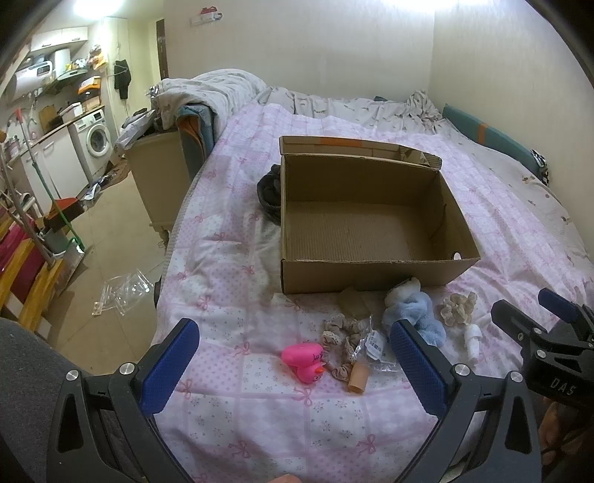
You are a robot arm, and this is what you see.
what's the gap in depth from the spot at pixel (145, 148) to the spot at pixel (382, 108)
Reply in plain English. Answer: Behind the spot at pixel (145, 148), at a greater camera distance, sits the spot at pixel (382, 108), by 49 cm.
What's the depth to the spot at pixel (115, 336)? Reply in plain English. Answer: The photo places the spot at pixel (115, 336) at a depth of 71 cm.
Which one is farther, camera-wise: the spot at pixel (351, 430) or the spot at pixel (235, 245)? Reply in plain English. Answer: Given the spot at pixel (351, 430) and the spot at pixel (235, 245), the farther one from the lens is the spot at pixel (235, 245).
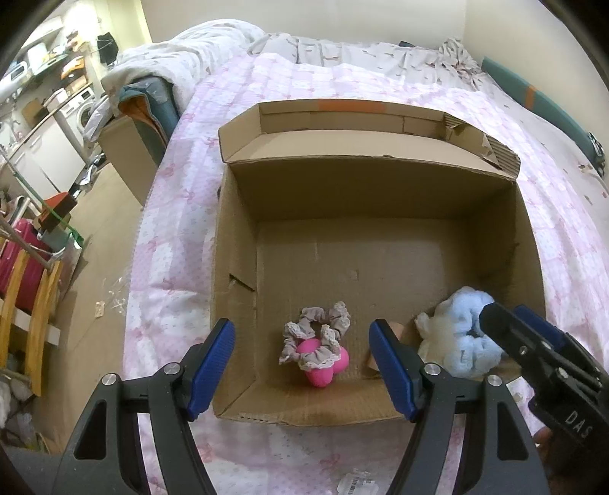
what's the gap in depth from the spot at pixel (144, 417) to the spot at pixel (311, 125)
Reply in plain English. Answer: Behind the spot at pixel (144, 417), at a greater camera distance, sits the spot at pixel (311, 125), by 12 cm.
What's the depth to the spot at pixel (332, 173)? Reply in plain English. Answer: The photo places the spot at pixel (332, 173) at a depth of 18 cm.
Which one is farther, camera-wise: the spot at pixel (332, 217) or the spot at pixel (121, 167)? Reply in plain English. Answer: Given the spot at pixel (332, 217) and the spot at pixel (121, 167), the farther one from the lens is the spot at pixel (121, 167).
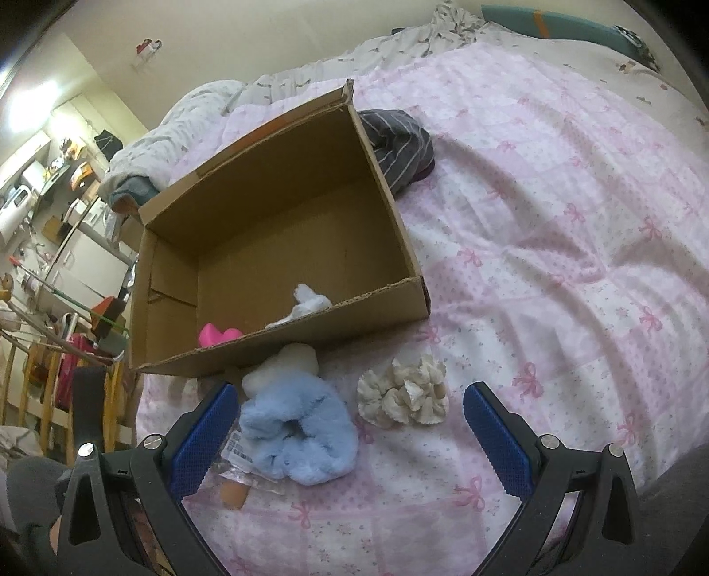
what's the gap in depth from the spot at pixel (462, 416) to the spot at pixel (448, 352)
Reply in plain English. Answer: Behind the spot at pixel (462, 416), at a greater camera distance, sits the spot at pixel (448, 352), by 3 cm.
What's the depth to the spot at pixel (356, 121)? Reply in plain English. Answer: The photo places the spot at pixel (356, 121) at a depth of 18 cm.
Which one is farther, camera-wise: the spot at pixel (402, 259) or the spot at pixel (278, 195)? Reply in plain English. Answer: Given the spot at pixel (402, 259) and the spot at pixel (278, 195), the farther one from the lens is the spot at pixel (278, 195).
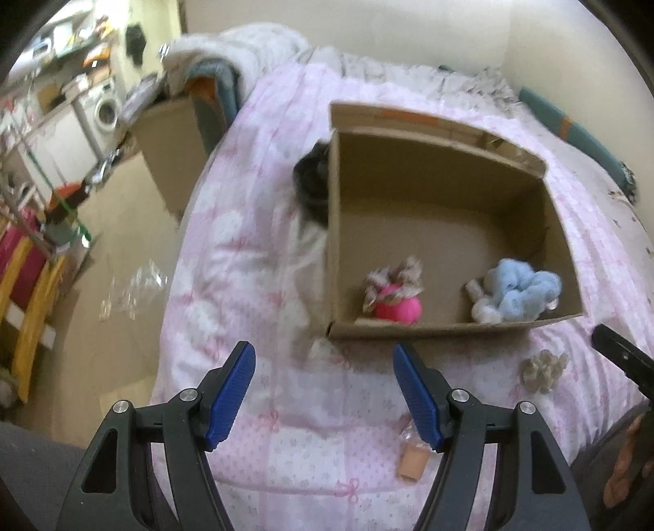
What's the depth to the spot at pixel (346, 362)? Reply in plain English. Answer: The photo places the spot at pixel (346, 362) at a depth of 22 cm.
Which one is farther, camera-wise: the spot at pixel (497, 363) or the spot at pixel (209, 405)? Reply in plain English. Answer: Given the spot at pixel (497, 363) and the spot at pixel (209, 405), the farther one from the lens is the spot at pixel (497, 363).
